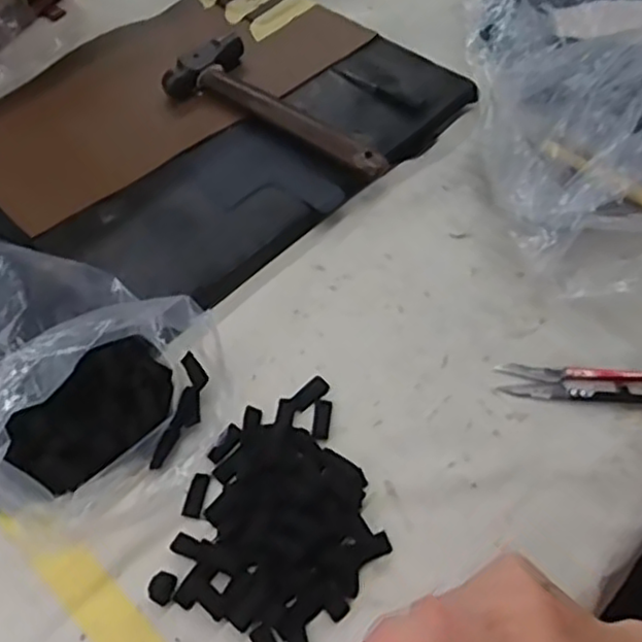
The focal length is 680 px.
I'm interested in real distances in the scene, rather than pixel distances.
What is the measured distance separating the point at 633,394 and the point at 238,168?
0.972 feet

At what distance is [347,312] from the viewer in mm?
445

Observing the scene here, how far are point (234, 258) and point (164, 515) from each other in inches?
6.59

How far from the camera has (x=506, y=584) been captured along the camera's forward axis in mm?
281

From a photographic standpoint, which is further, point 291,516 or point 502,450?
point 502,450

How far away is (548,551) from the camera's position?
0.371m

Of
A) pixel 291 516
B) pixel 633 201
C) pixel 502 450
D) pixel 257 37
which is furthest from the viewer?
pixel 257 37

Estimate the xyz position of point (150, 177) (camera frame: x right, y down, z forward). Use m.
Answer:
(-0.126, -0.107, 0.492)

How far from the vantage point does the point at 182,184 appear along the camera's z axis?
19.16 inches

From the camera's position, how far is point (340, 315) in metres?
0.443

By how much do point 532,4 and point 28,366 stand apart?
1.619 ft

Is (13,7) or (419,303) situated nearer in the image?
(419,303)

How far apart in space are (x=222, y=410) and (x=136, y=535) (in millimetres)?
76

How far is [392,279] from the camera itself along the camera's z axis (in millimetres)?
465

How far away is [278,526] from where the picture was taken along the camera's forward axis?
353 mm

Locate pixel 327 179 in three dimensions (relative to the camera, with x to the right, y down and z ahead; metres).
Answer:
(0.004, -0.102, 0.484)

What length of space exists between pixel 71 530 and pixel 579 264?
35.9 cm

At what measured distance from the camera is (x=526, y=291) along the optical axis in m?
0.457

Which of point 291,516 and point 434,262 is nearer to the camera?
point 291,516

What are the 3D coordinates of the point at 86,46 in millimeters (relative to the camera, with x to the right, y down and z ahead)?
(-212, -247, 581)

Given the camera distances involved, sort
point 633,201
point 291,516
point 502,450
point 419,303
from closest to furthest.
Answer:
point 291,516 → point 502,450 → point 419,303 → point 633,201

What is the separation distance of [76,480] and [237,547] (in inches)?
3.60

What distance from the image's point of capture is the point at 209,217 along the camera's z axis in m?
0.468
